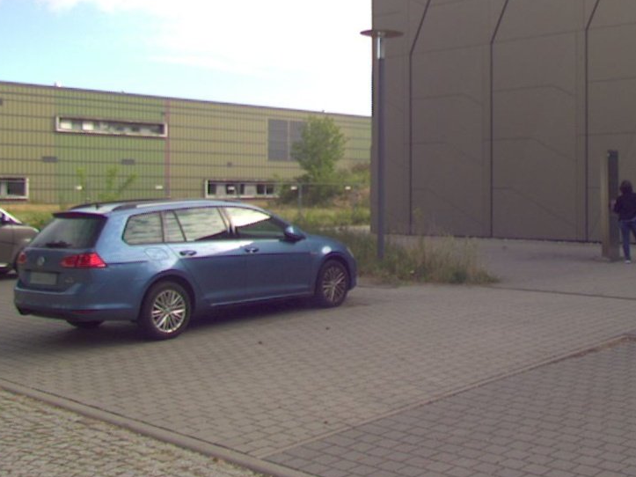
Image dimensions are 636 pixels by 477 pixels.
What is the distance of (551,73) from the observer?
67.6 feet

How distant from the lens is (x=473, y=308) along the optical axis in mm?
11136

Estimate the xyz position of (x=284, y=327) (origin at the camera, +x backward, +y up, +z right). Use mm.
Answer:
(-10265, -989, -356)

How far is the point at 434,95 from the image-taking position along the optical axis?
75.9 ft

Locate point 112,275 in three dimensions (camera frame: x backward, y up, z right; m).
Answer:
(-9.32, -0.36, -2.09)

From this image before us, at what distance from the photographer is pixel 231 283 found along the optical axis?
10.3 m

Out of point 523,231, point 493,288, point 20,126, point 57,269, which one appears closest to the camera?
point 57,269

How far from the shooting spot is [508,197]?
850 inches

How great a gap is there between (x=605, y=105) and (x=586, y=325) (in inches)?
440

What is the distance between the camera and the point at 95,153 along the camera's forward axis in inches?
3102

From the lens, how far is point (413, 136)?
23.8 m

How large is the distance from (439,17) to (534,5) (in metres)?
3.03

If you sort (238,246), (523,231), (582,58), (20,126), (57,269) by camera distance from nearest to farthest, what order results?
(57,269) < (238,246) < (582,58) < (523,231) < (20,126)

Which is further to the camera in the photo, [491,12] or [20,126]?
[20,126]

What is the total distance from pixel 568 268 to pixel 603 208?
1345mm

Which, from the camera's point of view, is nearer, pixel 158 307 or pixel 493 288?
pixel 158 307

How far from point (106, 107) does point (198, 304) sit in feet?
238

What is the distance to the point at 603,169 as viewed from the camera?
52.2 feet

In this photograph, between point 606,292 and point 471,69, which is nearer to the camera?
point 606,292

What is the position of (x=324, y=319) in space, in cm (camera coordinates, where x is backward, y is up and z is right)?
(-1082, -94, 11)

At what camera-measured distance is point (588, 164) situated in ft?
65.6

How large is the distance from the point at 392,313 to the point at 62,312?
12.8ft

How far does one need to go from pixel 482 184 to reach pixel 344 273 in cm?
1124
